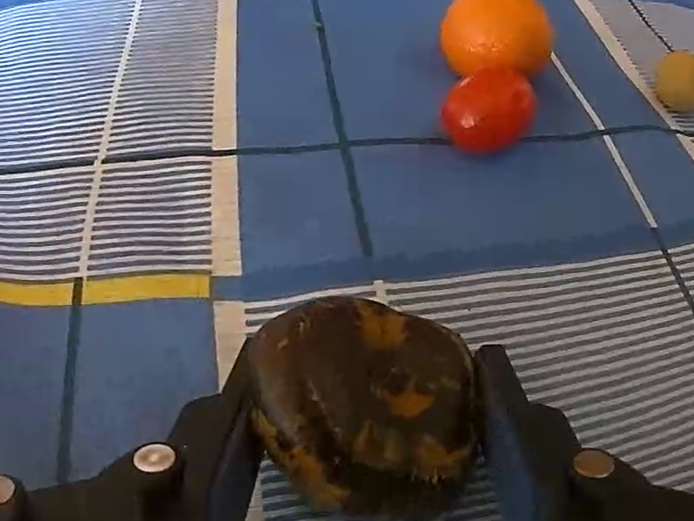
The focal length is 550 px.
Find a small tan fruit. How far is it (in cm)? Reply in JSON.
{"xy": [684, 81], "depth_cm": 19.4}
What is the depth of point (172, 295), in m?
0.130
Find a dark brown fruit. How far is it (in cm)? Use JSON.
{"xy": [363, 394], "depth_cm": 8.9}
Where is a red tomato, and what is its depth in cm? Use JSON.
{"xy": [487, 113], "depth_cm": 16.4}
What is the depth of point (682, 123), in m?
0.201
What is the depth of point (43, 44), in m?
0.189
